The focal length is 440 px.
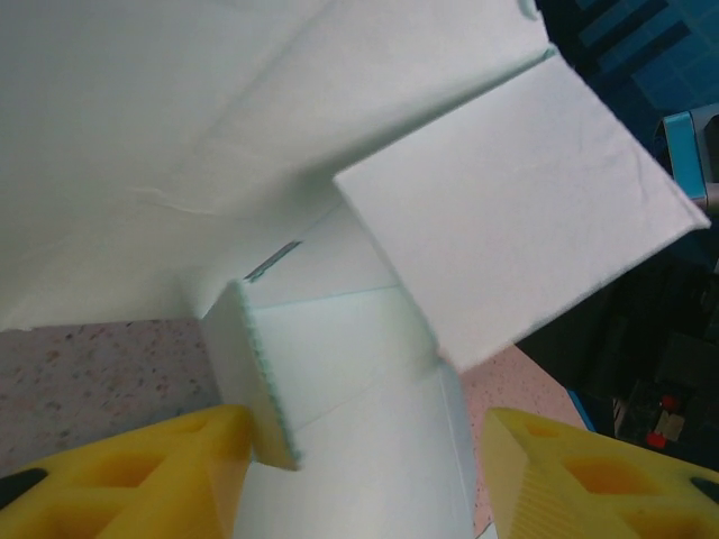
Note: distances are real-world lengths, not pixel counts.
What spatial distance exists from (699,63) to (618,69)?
78 millimetres

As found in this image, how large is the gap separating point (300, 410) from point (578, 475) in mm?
94

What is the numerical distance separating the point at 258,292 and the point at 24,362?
0.100 metres

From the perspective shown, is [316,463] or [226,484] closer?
[226,484]

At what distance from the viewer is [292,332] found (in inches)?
5.76

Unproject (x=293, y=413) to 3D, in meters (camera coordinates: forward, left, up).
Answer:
(0.143, 0.022, -0.048)

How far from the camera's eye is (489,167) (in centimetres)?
6.8

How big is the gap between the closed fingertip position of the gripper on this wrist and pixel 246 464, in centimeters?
2.7

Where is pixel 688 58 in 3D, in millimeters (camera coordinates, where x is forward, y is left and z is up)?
(485, -368, 235)

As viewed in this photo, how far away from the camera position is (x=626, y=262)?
6.2cm

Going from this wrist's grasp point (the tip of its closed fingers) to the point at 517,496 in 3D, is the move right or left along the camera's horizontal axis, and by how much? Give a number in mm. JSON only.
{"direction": "right", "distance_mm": 26}

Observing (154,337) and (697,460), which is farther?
(154,337)

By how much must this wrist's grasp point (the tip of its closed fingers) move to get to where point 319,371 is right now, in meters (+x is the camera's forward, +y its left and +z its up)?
(0.057, 0.015, -0.001)

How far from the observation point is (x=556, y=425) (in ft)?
0.261

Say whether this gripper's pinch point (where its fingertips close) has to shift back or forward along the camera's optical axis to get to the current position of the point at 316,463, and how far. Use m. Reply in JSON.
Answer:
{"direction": "forward", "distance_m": 0.053}

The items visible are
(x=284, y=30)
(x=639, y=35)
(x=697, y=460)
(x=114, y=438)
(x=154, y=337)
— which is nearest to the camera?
(x=284, y=30)

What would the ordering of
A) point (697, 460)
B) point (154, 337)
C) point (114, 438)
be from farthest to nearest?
point (154, 337) > point (697, 460) > point (114, 438)

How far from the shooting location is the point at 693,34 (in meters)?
0.482

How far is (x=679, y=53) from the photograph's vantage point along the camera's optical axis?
1.607 ft

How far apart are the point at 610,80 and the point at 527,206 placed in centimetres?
58.7

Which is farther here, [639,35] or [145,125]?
[639,35]

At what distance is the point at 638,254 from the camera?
6.2cm

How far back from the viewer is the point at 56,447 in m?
0.150

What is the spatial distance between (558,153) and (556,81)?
0.53 inches

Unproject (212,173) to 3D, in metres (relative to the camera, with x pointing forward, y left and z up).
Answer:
(0.067, 0.022, 0.015)

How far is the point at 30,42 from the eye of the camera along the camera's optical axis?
41 mm
